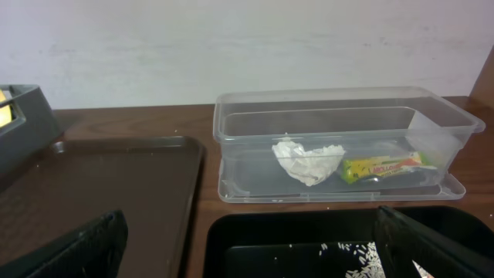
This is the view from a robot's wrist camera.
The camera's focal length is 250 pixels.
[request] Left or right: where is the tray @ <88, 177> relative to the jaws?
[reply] left
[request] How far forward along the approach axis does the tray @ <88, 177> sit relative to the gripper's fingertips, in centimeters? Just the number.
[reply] 25.2
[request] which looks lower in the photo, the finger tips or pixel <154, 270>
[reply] pixel <154, 270>
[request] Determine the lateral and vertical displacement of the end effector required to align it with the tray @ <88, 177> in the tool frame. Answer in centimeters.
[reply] left: 24.4, down: 14.5
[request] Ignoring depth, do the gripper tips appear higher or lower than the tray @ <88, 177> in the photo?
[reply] lower
